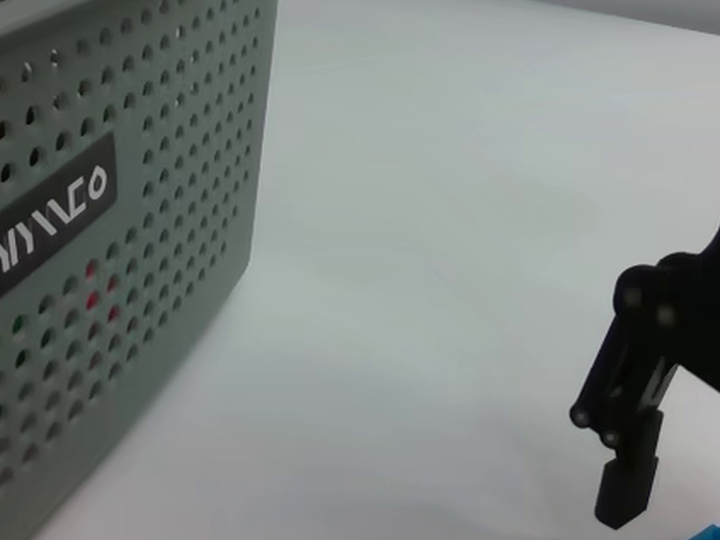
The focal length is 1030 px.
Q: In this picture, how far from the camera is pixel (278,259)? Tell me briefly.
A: 0.440 m or so.
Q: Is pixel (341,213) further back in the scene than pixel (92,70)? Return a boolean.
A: True
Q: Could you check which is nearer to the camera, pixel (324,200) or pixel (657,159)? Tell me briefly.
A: Pixel (324,200).
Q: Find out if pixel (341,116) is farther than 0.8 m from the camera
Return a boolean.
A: False
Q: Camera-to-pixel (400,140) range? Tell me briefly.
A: Somewhere near 0.556 m.
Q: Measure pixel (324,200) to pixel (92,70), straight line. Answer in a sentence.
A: It's about 0.251 m.
